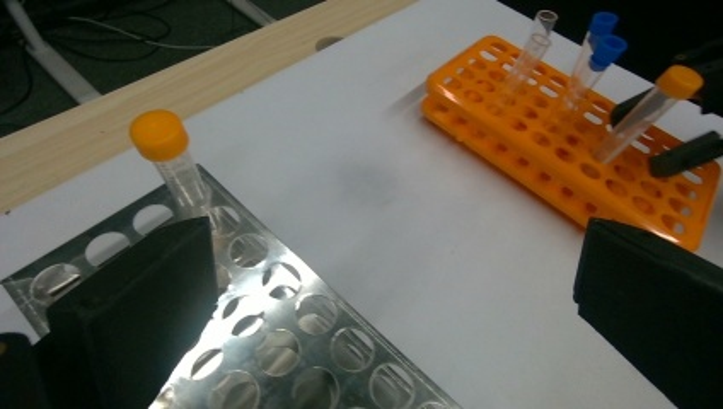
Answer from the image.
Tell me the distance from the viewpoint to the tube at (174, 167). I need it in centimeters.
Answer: Relative to the camera, the tube at (174, 167) sits at a depth of 16.4 cm.
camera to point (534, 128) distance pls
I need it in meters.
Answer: Point (534, 128) has a depth from the camera of 0.309 m.
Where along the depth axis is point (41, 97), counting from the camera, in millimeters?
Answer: The distance between the lens and point (41, 97) is 1166 mm.
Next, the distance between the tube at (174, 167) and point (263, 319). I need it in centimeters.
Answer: The actual distance between the tube at (174, 167) and point (263, 319) is close to 7.9 cm.
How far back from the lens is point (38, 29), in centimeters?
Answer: From where the picture was taken, point (38, 29) is about 133.6 cm away.
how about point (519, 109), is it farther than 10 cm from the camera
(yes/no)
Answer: Yes.
